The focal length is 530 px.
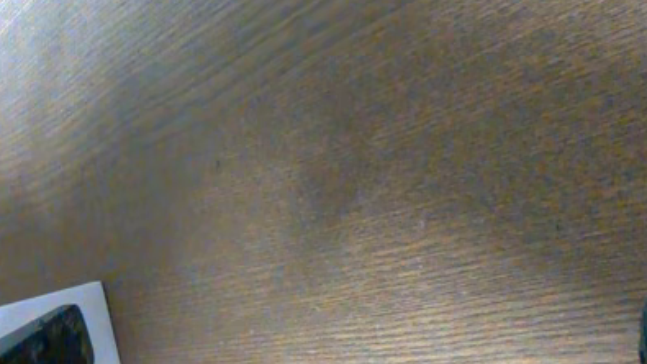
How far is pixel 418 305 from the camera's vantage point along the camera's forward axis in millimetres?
158

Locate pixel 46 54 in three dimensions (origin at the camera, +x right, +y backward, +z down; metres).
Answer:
(-0.145, -0.279, -0.067)

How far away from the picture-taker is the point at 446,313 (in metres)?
0.15

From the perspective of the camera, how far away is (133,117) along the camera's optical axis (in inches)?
9.29

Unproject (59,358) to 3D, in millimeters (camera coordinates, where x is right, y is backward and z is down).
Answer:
(-39, -83, 26)

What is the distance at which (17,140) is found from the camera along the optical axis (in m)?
0.31

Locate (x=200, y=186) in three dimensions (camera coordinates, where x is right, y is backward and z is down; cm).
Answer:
(-4.8, -21.3, 0.1)

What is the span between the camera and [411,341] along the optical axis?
0.16 meters

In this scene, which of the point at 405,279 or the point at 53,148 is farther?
the point at 53,148

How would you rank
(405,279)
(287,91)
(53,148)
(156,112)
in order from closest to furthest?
1. (405,279)
2. (287,91)
3. (156,112)
4. (53,148)

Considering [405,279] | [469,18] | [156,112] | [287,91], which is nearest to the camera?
[469,18]

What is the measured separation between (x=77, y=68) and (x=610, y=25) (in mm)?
237

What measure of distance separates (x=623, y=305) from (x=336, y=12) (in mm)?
113

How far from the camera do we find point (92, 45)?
9.89 inches

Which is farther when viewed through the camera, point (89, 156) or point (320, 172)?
point (89, 156)

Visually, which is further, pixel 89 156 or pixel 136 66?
pixel 89 156

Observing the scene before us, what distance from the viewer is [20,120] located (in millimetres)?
304

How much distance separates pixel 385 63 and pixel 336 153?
0.03 meters

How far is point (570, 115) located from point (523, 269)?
0.04 m

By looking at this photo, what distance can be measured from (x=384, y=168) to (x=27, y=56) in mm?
234

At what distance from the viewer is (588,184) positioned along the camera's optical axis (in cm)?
12.5

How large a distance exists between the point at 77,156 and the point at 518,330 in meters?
0.22

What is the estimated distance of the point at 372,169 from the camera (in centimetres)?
16.2
